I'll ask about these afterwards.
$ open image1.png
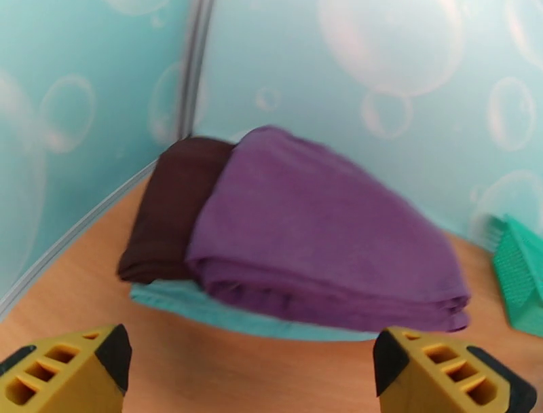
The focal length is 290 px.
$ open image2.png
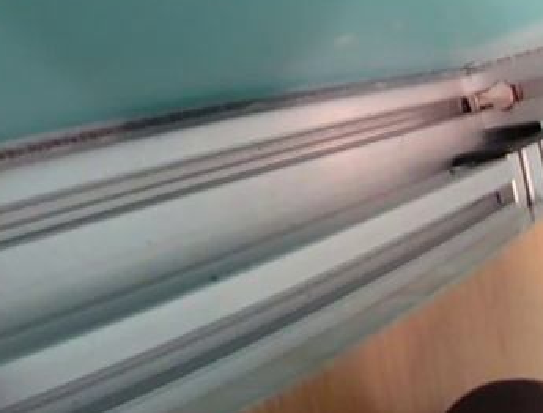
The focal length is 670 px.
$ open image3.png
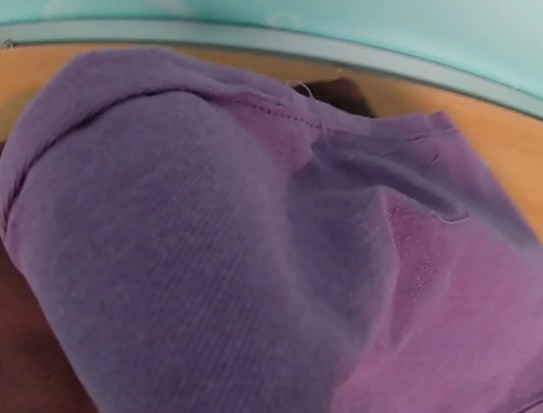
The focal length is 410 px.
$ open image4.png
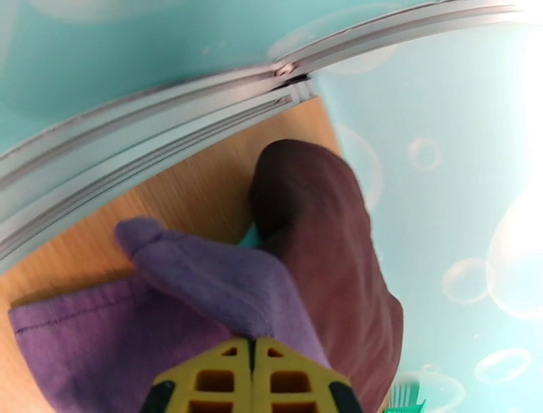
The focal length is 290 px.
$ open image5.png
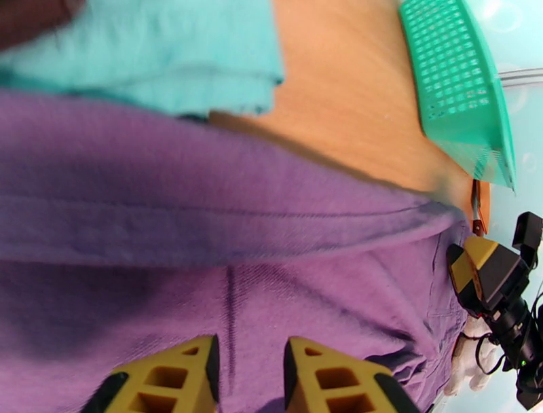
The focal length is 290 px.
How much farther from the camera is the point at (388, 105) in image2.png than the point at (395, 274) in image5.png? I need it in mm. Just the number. 48
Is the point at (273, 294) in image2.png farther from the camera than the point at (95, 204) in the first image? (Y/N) N.
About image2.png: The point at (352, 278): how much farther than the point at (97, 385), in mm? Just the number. 55
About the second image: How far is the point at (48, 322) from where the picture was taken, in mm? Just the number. 150
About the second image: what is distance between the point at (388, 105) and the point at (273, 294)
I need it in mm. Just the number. 123
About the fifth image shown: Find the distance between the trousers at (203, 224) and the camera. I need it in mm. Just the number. 119
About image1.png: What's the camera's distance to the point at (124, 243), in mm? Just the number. 312
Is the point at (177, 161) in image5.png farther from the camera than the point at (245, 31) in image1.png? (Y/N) N.
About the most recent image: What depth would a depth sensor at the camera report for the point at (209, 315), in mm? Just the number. 124
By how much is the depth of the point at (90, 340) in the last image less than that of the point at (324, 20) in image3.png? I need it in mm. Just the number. 232
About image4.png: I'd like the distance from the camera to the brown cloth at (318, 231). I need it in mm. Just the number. 163
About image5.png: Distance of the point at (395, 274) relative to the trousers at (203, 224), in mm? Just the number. 174
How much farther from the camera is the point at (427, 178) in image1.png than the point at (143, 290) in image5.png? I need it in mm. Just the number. 392
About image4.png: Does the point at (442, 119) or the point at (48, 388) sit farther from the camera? point at (442, 119)
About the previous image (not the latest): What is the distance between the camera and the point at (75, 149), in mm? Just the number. 174
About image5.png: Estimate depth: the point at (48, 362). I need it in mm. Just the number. 80
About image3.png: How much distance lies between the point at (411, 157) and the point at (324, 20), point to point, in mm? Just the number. 154
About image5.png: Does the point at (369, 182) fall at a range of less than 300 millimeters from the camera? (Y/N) Y.
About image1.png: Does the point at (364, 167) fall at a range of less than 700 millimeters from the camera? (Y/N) Y.
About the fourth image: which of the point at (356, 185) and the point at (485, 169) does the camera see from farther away point at (485, 169)
